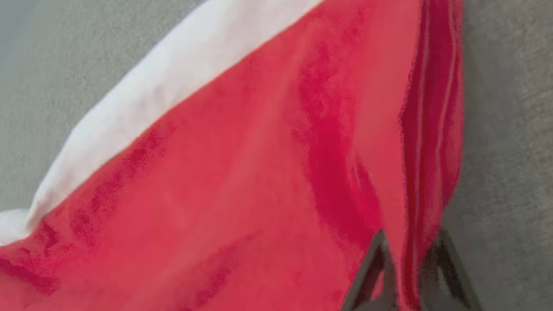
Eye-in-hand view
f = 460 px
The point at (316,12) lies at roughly 14.1 cm from the camera.
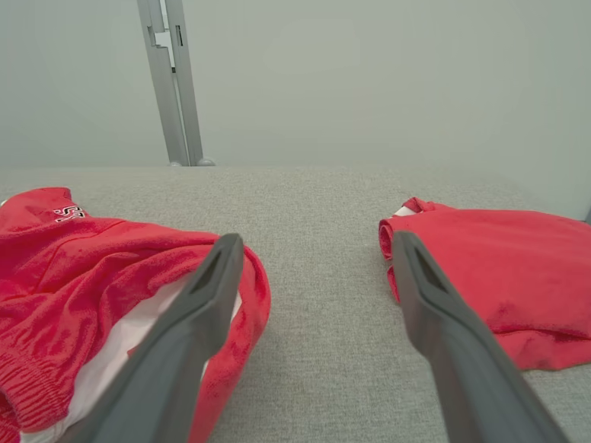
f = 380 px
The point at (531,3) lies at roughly 65.2 cm from the camera.
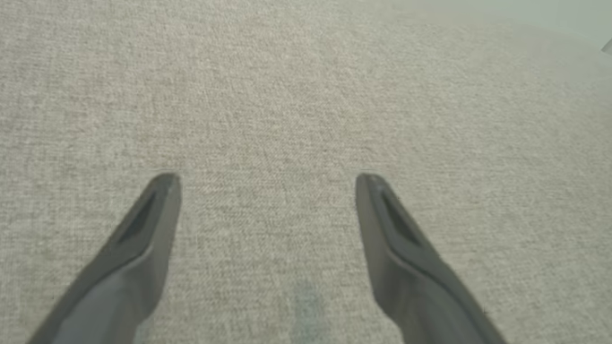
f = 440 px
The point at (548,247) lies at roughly 18.8 cm from the camera.
